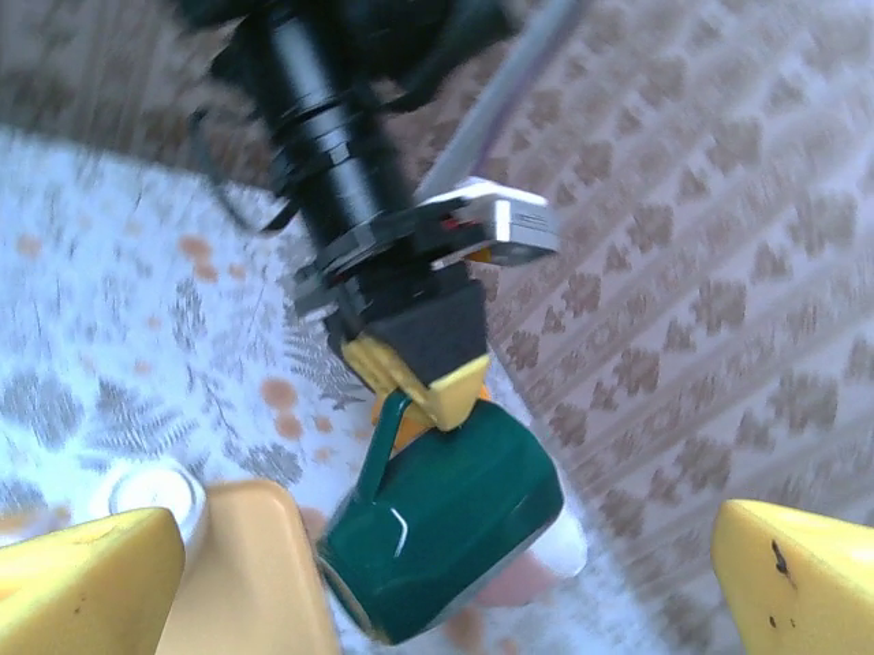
* **fingertip plane to the yellow tray at (250, 599):** 8 inches
* **forward reach from the jaw tips to the dark green mug at (439, 515):** 4 inches
* **TCP lateral offset to the yellow tray at (250, 599):** 6 inches left
* **wrist image vertical delta from the tool axis to the yellow tray at (250, 599):** 12 inches down
